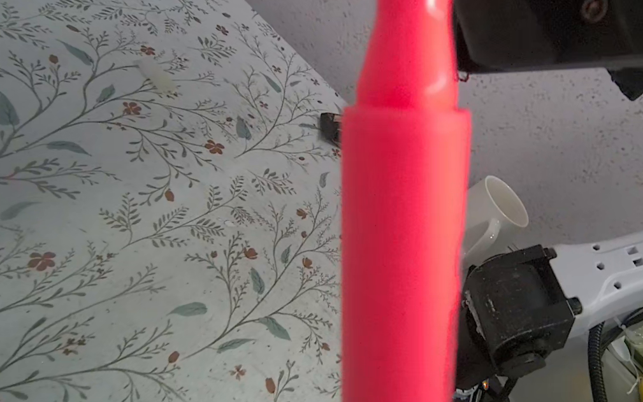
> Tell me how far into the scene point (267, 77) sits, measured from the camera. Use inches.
22.6 inches.
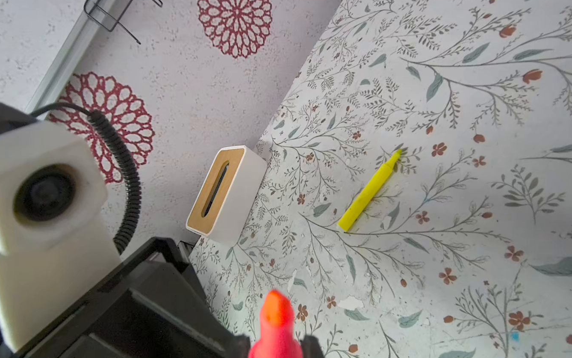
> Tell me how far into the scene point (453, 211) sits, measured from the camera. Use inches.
11.7 inches.
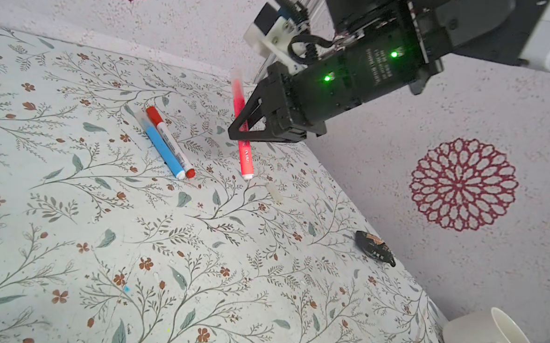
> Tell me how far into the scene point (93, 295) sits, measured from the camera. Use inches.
10.5 inches.
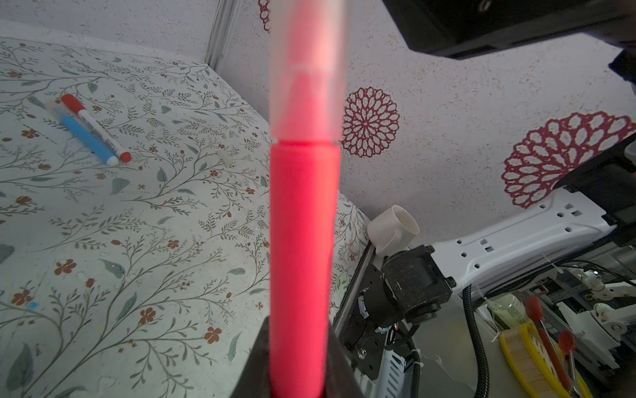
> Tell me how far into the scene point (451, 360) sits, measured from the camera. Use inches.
18.5 inches.
